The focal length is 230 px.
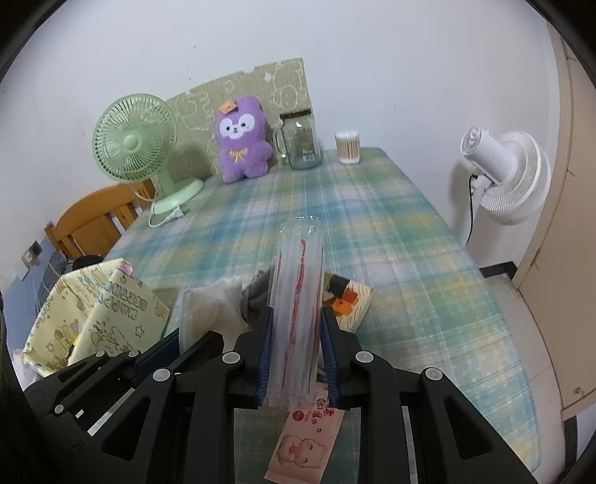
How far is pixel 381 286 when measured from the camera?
228 millimetres

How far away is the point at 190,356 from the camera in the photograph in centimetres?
10.2

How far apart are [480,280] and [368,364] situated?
0.221 metres

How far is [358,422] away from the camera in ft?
0.444

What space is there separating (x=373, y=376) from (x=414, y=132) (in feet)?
2.233

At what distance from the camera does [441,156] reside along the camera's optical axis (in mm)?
561

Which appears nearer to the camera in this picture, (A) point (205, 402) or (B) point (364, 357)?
(A) point (205, 402)

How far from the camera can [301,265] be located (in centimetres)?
12.1

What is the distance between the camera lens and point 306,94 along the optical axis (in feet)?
1.583

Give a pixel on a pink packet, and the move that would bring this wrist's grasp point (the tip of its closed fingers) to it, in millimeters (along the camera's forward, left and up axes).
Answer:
(305, 442), offset (-5, -6, -97)

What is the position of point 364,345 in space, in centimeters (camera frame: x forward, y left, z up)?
(18.5, -6.0, -7.9)

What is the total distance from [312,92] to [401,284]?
520 mm

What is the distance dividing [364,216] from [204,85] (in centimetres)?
54.3

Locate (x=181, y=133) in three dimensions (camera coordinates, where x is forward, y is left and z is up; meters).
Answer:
(0.543, 0.334, 0.359)

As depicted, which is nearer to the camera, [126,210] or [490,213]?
[490,213]

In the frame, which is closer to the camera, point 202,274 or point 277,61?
point 202,274

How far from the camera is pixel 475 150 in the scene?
381 mm

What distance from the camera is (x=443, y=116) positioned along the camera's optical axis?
18.69 inches
